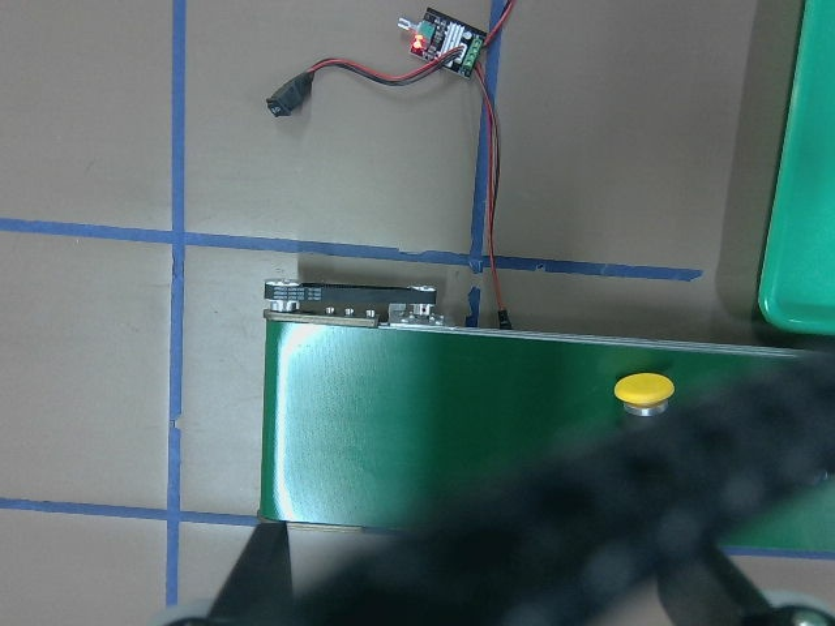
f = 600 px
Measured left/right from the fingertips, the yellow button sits 137 mm right.
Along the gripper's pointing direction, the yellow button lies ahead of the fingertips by 260 mm.
